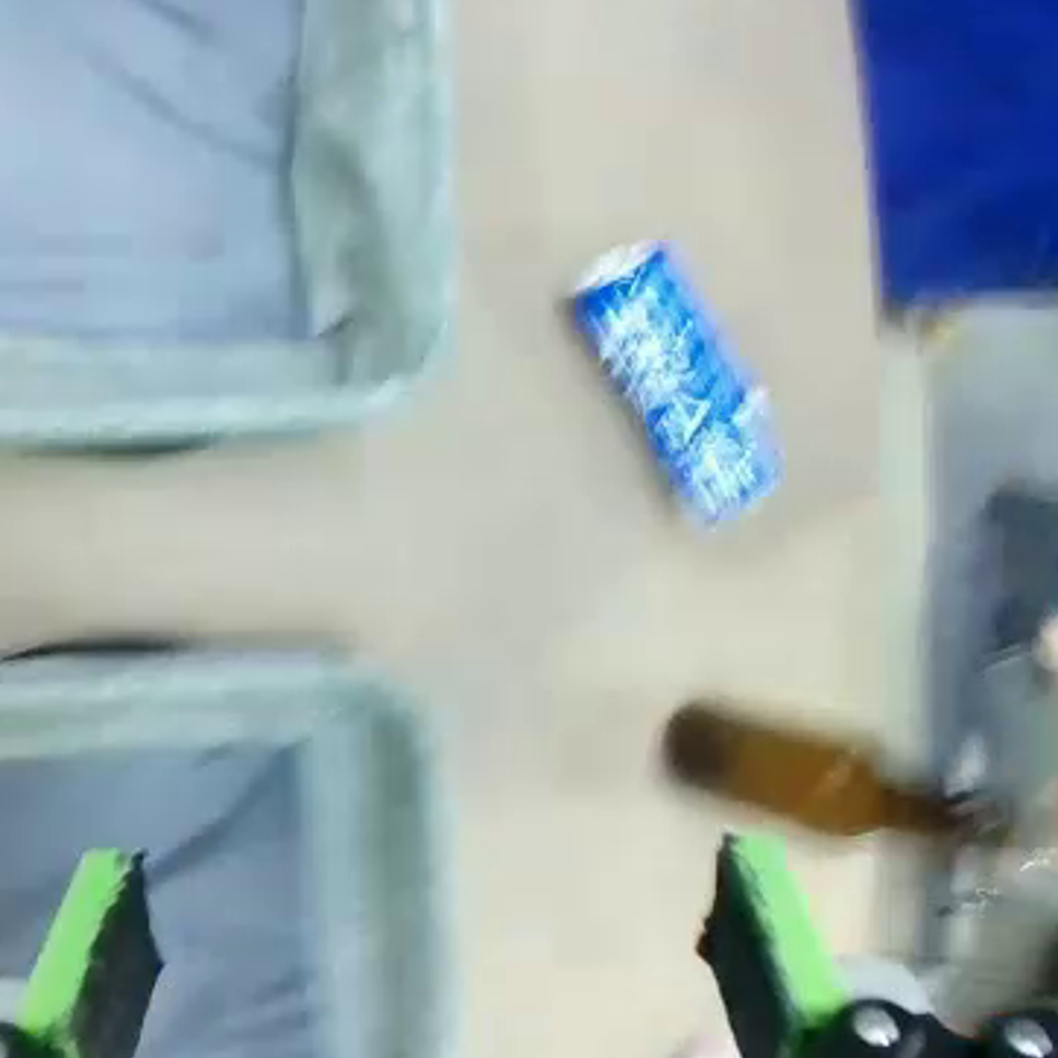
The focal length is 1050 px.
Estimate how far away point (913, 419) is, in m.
1.697
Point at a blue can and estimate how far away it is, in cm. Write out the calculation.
Location: (650, 325)
Edge pixels: (634, 407), (728, 353)
Apparent span = √((728 - 634)² + (407 - 353)²) = 108 px
Physical span ≈ 4.9 cm
Distance = focal length × physical span / apparent span = 1050 × 4.9 / 108 = 47.6 cm
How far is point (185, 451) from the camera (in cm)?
41.1
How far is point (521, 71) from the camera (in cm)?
45.6
